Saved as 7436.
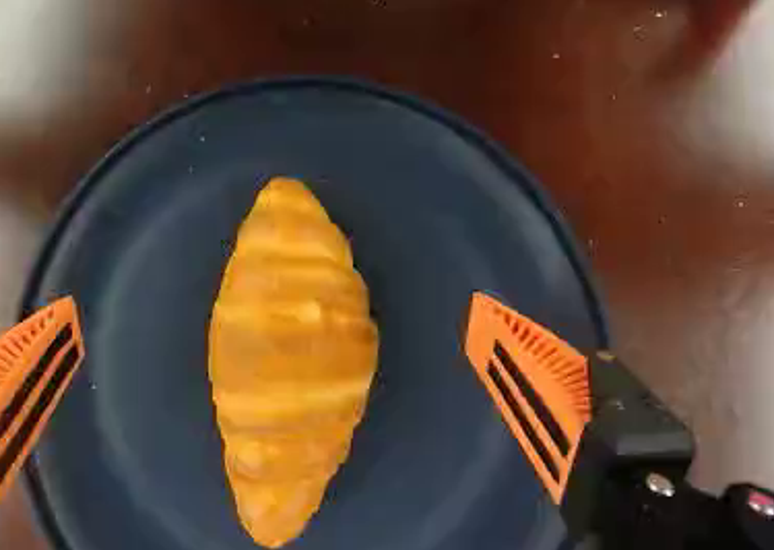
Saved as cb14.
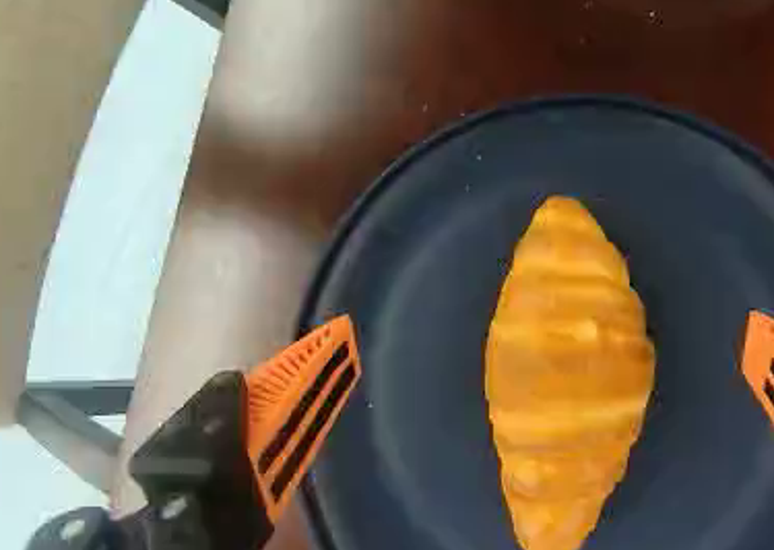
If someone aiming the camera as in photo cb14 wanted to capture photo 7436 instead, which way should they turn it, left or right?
Right.
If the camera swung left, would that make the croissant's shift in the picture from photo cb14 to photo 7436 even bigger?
No.
